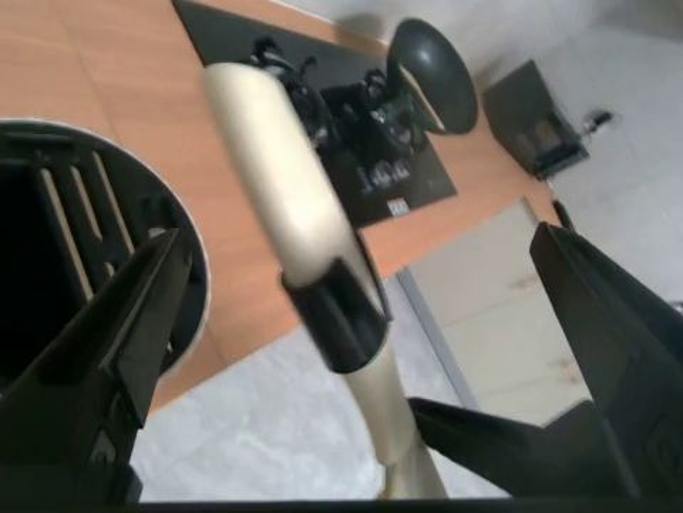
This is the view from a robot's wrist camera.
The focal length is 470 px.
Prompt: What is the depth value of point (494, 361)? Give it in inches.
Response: approximately 83.3 inches

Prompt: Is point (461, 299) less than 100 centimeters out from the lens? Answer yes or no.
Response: no

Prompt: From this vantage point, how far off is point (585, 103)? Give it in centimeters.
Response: approximately 187.7 centimeters

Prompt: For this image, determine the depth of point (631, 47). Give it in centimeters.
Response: approximately 177.2 centimeters

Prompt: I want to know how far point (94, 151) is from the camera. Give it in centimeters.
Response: approximately 23.1 centimeters

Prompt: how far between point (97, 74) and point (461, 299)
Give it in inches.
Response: approximately 73.4 inches

